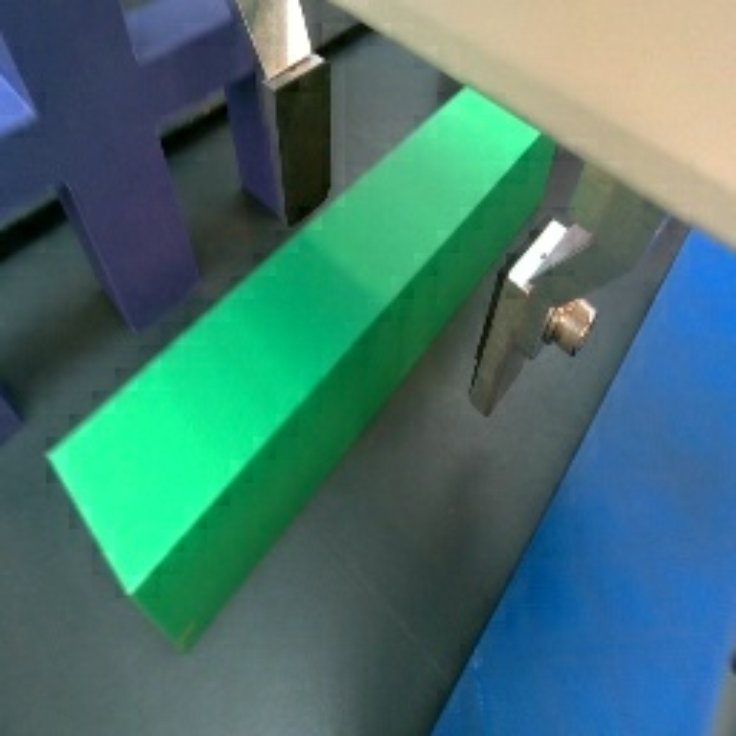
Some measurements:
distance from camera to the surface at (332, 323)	5 inches
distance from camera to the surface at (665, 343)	5 inches
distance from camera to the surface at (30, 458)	6 inches
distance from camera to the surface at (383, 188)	6 inches
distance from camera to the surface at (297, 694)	4 inches
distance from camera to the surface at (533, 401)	6 inches
